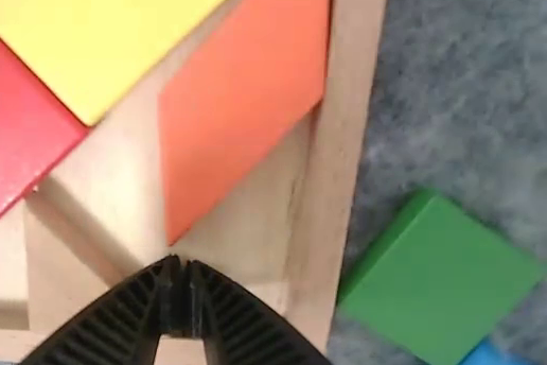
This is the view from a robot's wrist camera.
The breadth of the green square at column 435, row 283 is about 3.6 centimetres.
